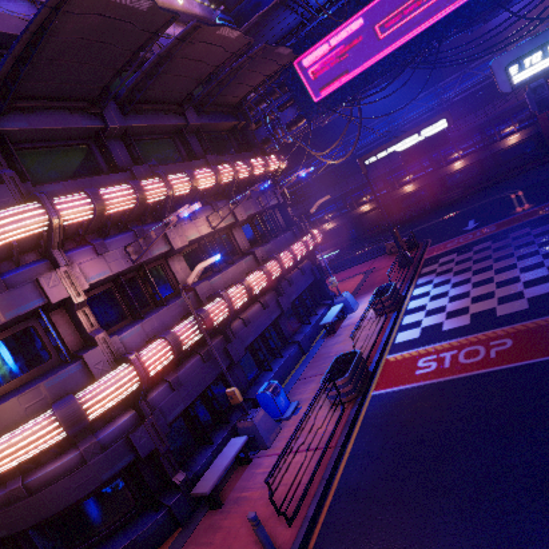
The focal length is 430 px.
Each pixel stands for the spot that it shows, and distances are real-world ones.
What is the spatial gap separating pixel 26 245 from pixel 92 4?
590 cm

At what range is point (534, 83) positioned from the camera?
1111 cm

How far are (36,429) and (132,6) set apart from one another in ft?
34.7

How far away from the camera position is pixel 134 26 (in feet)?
38.8

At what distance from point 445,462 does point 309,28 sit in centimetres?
2469

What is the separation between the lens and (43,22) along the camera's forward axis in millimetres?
9727

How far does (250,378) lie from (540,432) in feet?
34.2

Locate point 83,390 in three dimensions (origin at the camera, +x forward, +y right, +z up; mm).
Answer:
(9889, -4705, -2870)

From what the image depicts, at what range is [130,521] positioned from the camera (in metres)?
10.8

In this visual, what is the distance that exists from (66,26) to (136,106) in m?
5.65

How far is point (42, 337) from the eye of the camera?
10488 millimetres

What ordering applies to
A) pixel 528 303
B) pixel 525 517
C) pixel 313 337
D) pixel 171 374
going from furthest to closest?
pixel 313 337, pixel 528 303, pixel 171 374, pixel 525 517

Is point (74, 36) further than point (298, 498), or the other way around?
point (74, 36)

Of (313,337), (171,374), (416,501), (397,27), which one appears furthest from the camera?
(397,27)

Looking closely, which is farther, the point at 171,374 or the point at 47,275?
the point at 171,374

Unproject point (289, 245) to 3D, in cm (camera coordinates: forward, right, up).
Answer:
(2288, 66, 145)

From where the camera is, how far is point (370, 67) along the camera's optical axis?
26.1 m

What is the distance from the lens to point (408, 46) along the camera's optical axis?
25.1 m

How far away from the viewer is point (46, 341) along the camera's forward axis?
10.5 meters

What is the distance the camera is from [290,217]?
24304 mm

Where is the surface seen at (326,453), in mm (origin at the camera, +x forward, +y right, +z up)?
(11541, 1378, -4930)

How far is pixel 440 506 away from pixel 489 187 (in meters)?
40.2

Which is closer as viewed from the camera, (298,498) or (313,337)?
(298,498)
